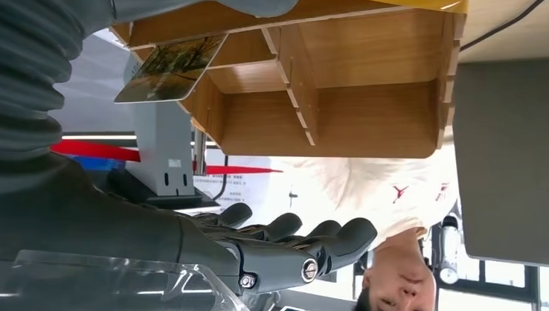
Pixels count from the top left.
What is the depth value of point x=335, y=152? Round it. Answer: 0.27 metres
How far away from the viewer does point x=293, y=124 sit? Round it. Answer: 0.29 metres
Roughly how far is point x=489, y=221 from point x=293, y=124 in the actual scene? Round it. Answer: 0.20 metres
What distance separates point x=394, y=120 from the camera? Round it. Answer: 0.26 metres
